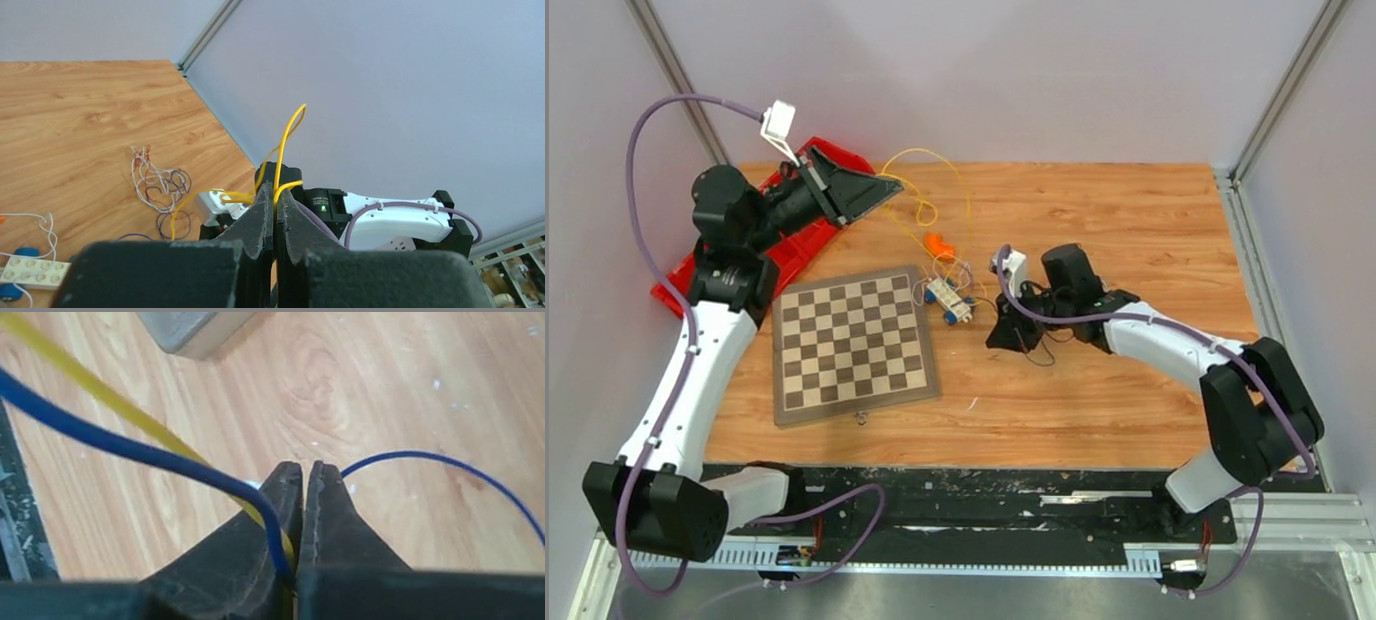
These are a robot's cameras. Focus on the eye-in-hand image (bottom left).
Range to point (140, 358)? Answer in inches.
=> 11.4 in or so.
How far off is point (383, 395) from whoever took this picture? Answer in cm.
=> Around 23.5 cm.
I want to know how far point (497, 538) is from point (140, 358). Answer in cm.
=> Estimated: 18.1 cm.
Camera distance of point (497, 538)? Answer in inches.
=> Close to 8.6 in.
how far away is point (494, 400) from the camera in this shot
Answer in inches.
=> Looks like 8.5 in.
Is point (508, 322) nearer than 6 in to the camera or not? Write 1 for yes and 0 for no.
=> 0
